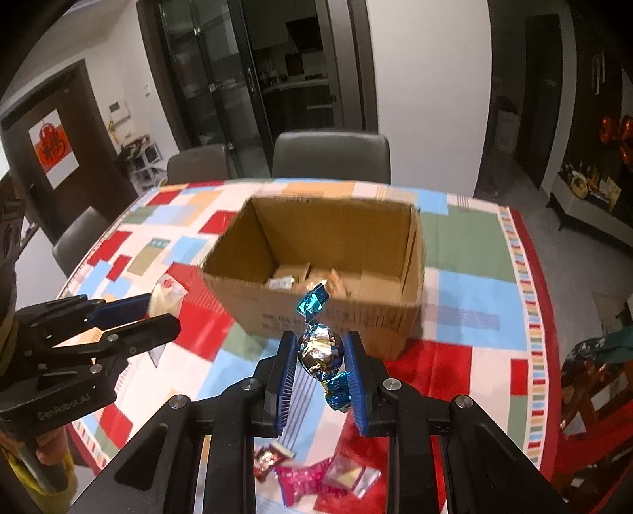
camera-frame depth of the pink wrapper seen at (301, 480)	199 mm
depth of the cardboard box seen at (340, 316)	231 mm
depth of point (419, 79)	838 mm
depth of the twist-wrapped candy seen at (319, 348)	112 mm
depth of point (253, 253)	366 mm
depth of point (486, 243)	417 mm
